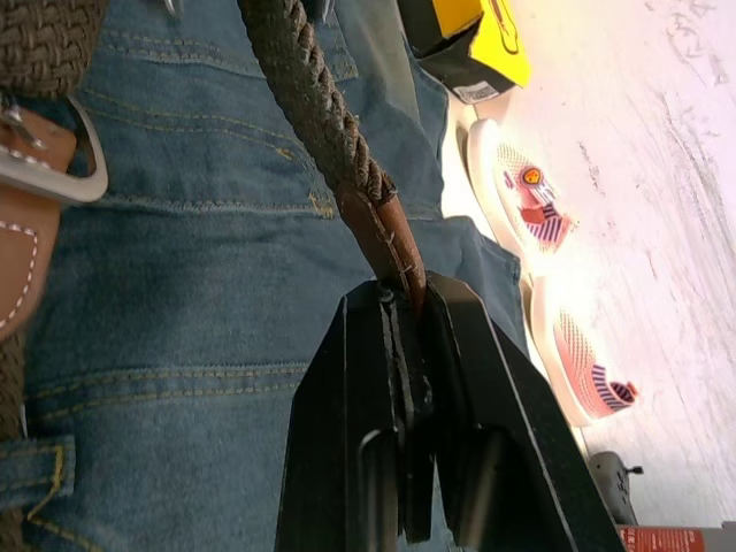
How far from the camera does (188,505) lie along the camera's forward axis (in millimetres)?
149

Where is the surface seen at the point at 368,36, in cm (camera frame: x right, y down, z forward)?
(-0.1, -16.8, 32.7)

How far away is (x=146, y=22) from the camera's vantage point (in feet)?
0.630

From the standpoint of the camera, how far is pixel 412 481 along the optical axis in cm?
6.5

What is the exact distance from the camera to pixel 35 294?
4.46 inches

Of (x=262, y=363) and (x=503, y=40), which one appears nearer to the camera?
(x=262, y=363)

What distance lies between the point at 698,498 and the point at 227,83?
605 mm

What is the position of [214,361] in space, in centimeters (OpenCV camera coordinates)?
(-5.9, 3.5, 17.2)

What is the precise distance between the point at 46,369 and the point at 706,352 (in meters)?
0.569

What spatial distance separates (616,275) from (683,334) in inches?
3.53

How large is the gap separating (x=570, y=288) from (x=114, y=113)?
0.499 meters

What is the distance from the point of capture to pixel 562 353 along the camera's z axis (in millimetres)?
494

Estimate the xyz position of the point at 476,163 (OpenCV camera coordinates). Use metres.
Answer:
(0.114, -0.113, 0.483)

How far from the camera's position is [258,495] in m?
0.173

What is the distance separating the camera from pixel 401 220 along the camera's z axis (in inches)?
3.30

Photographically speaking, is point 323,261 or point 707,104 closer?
point 323,261

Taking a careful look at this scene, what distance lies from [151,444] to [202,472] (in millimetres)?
24

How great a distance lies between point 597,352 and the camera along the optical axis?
1.697 ft

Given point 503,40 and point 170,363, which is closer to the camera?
point 170,363

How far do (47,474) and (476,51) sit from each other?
42.0cm

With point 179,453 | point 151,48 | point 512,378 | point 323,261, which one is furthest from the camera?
point 323,261

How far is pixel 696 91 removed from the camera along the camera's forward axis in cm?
46.8

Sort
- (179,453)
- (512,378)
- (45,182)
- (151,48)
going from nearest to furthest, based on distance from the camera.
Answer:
(512,378) < (45,182) < (179,453) < (151,48)
